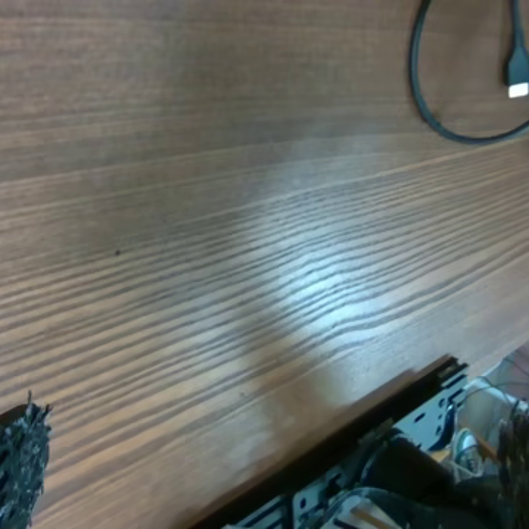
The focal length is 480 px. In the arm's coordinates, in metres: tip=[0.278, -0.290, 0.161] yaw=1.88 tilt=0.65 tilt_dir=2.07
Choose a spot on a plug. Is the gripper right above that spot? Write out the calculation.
Plug: pixel (519, 59)
Where the gripper would land: (59, 233)
Offset right in the image ≈ 0.377 m
Offset up in the image ≈ 0.097 m
Image right, in the arm's axes = (cos(yaw), sin(yaw)) = (cos(1.88), sin(1.88)) = (-0.304, 0.953)
Image up, in the arm's axes = (-sin(yaw), cos(yaw)) = (-0.953, -0.304)
Move = offset right × image right + offset up × image up = 0.377 × (-0.304, 0.953) + 0.097 × (-0.953, -0.304) = (-0.207, 0.330) m
New position = tip + move = (0.278, -0.290) + (-0.207, 0.330) = (0.071, 0.040) m
Length of the move = √((-0.207)² + 0.330²) = 0.390 m
Lined up (within 0.02 m)? 0.390 ≥ 0.02, so no
